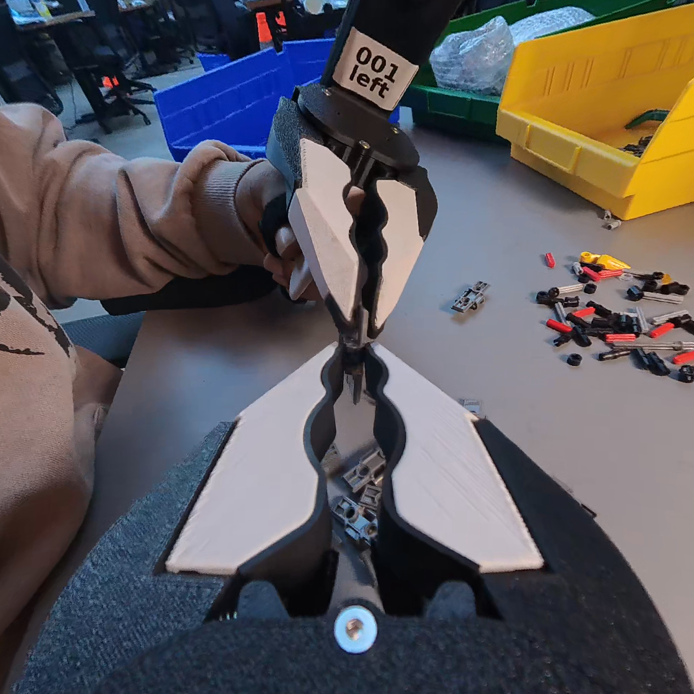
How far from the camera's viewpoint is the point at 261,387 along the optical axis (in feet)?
0.841

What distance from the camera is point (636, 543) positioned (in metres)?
0.152

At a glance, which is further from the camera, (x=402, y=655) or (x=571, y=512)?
(x=571, y=512)

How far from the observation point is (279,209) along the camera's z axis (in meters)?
0.198

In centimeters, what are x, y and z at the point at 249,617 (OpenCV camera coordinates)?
(-1.4, 4.0, 5.3)

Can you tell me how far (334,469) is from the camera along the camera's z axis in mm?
202

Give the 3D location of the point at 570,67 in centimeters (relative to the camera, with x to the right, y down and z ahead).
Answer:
(24.0, -29.4, 43.0)

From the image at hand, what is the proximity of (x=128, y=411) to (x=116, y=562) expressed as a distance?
22.5 centimetres

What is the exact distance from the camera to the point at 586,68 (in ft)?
1.426

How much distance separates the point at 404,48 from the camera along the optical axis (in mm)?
208

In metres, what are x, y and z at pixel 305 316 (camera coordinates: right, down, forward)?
(-0.032, -0.021, 0.307)

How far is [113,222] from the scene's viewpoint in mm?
322

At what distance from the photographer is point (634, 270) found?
28.0 cm

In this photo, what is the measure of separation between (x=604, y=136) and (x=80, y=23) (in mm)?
4857

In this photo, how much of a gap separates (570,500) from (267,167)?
0.261 meters

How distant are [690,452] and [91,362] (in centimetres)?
38.5

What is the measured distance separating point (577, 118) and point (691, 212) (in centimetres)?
20.2

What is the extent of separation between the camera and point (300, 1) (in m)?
2.236

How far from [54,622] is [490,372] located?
0.739ft

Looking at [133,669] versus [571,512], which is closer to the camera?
[133,669]
